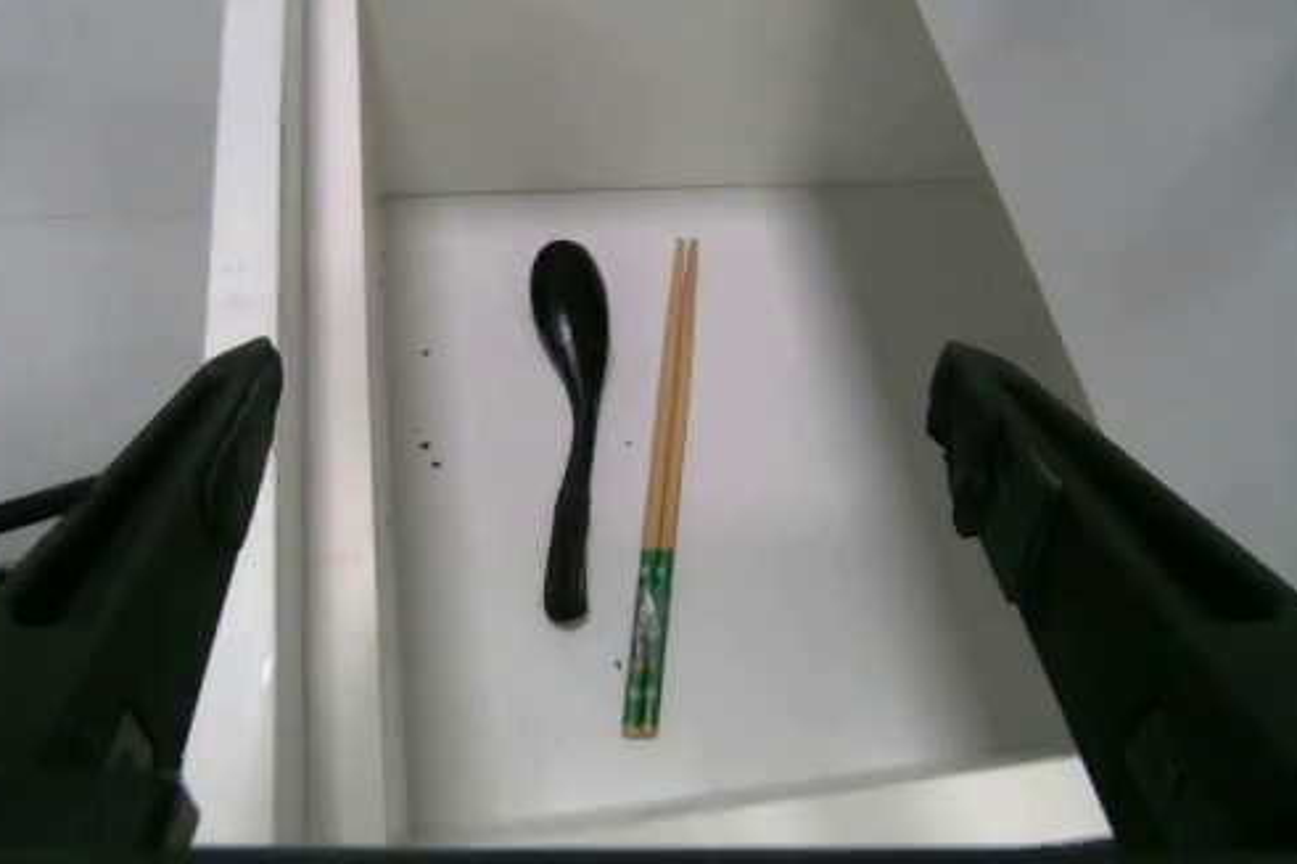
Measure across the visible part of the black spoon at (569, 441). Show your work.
True size: about 17.1 cm
Endpoints: (569, 241), (569, 622)
Apparent size = 622 - 241 = 381 px
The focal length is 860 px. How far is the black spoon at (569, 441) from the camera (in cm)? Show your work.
Distance = focal length * true size / apparent size = 860 * 17.1 / 381 = 38.6 cm
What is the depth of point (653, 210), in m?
0.427
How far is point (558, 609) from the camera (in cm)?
33.6
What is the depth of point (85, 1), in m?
0.978
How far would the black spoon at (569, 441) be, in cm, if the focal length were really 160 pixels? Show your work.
Distance = focal length * true size / apparent size = 160 * 17.1 / 381 = 7.2 cm
